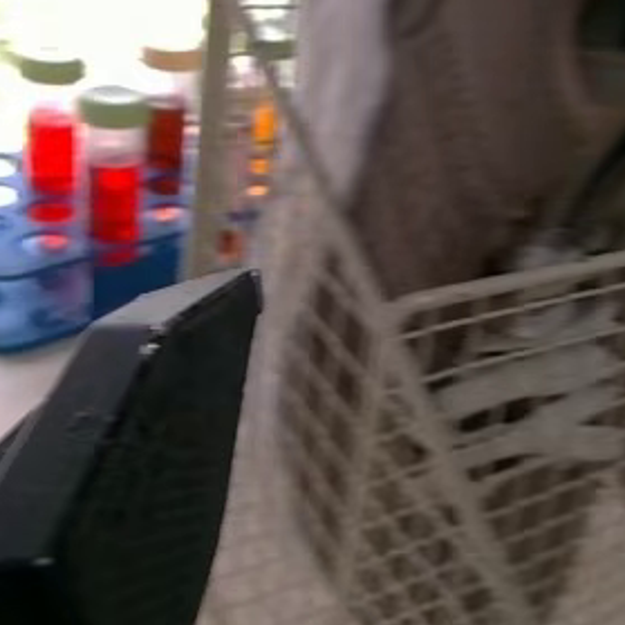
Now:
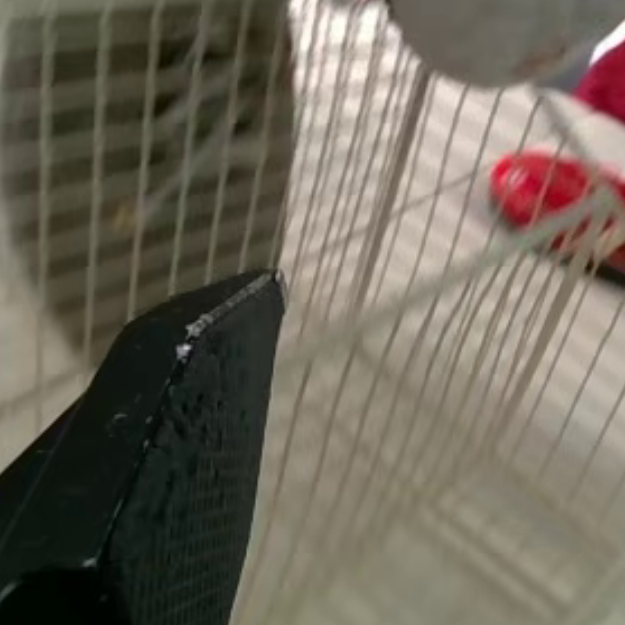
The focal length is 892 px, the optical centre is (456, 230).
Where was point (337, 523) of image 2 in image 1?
out of view
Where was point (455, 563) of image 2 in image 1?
out of view
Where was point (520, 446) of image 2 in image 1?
out of view
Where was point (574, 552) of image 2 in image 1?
out of view
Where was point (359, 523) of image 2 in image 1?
out of view
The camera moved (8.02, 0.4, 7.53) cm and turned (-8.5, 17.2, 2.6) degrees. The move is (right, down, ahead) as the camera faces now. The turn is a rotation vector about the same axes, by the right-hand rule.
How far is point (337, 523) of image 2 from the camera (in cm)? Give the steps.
Same point in image 1: out of view, so can't triangulate
Depth by eye ≈ 32.1 cm
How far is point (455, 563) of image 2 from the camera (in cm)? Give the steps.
Same point in image 1: out of view, so can't triangulate
Depth by eye ≈ 32.5 cm
